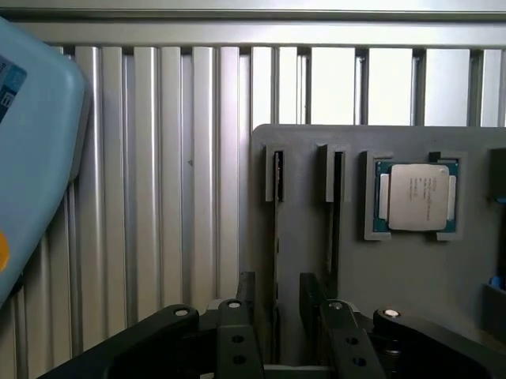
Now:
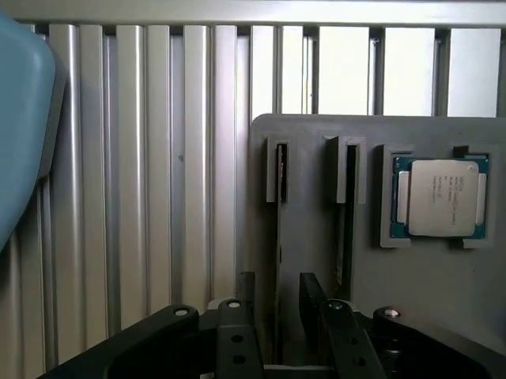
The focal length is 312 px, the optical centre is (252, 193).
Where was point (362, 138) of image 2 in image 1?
[348, 146]
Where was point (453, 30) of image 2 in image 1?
[428, 50]
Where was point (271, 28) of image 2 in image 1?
[269, 48]
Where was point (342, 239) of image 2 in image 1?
[331, 233]
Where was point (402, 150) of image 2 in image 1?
[383, 155]
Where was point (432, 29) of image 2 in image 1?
[410, 49]
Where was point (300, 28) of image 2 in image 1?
[295, 48]
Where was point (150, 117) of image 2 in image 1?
[163, 127]
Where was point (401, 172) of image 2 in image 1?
[382, 175]
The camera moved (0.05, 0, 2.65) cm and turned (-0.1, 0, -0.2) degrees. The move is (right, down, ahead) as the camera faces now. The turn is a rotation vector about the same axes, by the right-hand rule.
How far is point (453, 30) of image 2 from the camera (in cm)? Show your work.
In image 1: (428, 50)
Lens distortion: small
Corrected for the turn = (428, 50) rotated by (0.1, 0, 0.2) degrees = (429, 50)
Parallax in x = 429 - 453 = -24 px
Pixels from centre = 429 - 252 = 177 px
Depth = (focal length * move right - pixels from centre * move ahead) / parallax = (312 * 0.05 - 177 * 2.65) / (-24) = (15.6 - 469.05) / (-24) = -453.45 / (-24) = 18.9 cm
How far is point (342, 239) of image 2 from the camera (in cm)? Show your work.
In image 1: (331, 233)
Lens distortion: small
Corrected for the turn = (331, 233) rotated by (0.1, 0, 0.2) degrees = (331, 233)
Parallax in x = 331 - 342 = -11 px
Pixels from centre = 331 - 252 = 79 px
Depth = (focal length * move right - pixels from centre * move ahead) / parallax = (312 * 0.05 - 79 * 2.65) / (-11) = (15.6 - 209.35) / (-11) = -193.75 / (-11) = 17.6 cm
